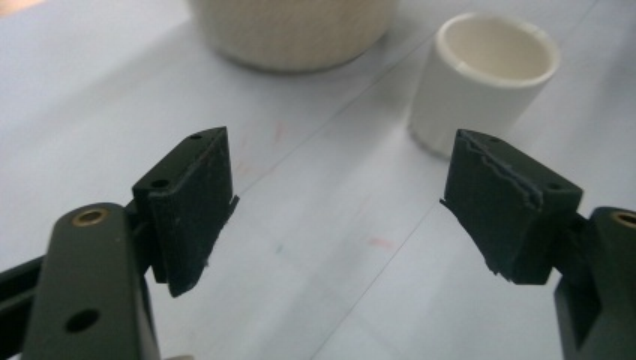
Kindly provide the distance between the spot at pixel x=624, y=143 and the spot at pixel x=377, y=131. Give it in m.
0.174 meters
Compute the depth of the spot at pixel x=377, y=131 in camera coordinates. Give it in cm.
23.0 centimeters
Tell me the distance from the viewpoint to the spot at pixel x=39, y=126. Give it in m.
0.224 meters
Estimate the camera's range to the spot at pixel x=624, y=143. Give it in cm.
22.8 centimeters
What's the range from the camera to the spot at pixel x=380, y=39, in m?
0.285 meters
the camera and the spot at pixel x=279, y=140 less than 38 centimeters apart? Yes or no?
Yes
